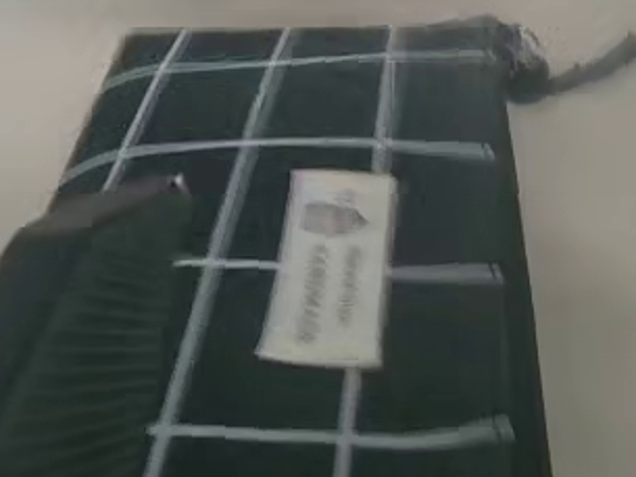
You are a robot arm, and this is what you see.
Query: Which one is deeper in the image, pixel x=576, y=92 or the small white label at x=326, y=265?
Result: Pixel x=576, y=92
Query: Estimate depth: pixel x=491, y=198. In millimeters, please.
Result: 182 millimeters
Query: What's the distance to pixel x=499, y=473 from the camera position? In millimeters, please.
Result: 137 millimeters
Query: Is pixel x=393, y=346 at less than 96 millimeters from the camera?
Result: No
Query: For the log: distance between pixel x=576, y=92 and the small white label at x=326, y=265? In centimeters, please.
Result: 10.0 centimeters
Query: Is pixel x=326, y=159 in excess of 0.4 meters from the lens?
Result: No
